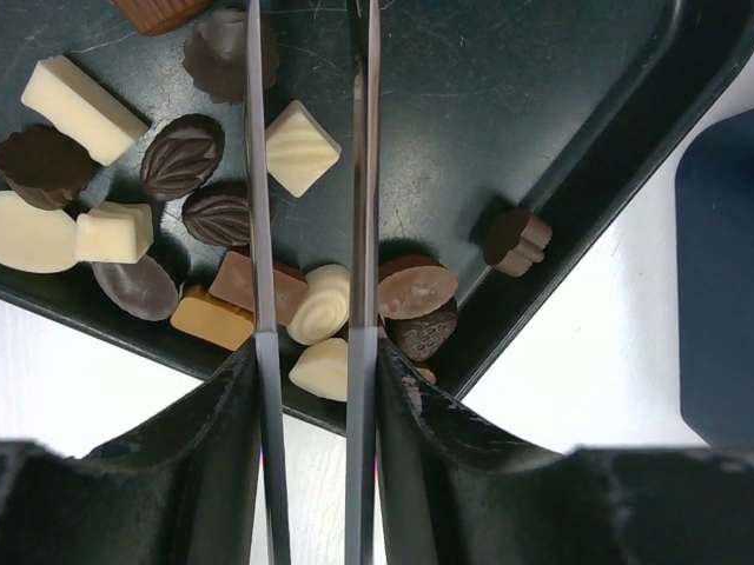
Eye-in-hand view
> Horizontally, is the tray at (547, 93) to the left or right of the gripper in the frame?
right
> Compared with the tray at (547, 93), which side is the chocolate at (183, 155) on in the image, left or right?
left
